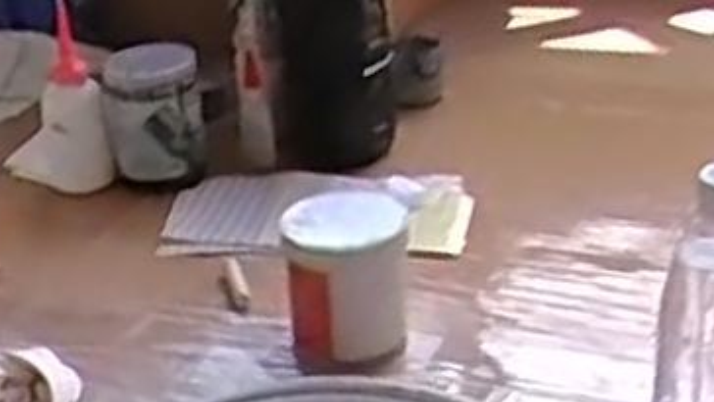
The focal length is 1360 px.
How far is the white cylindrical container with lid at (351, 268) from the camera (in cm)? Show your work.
Opposite edges: (343, 190), (343, 366)
Actual size ≈ 12.3 cm
Size in pixels = 366 - 190 = 176 px
Depth = focal length * actual size / size in pixels = 1360 * 12.3 / 176 = 95.0 cm
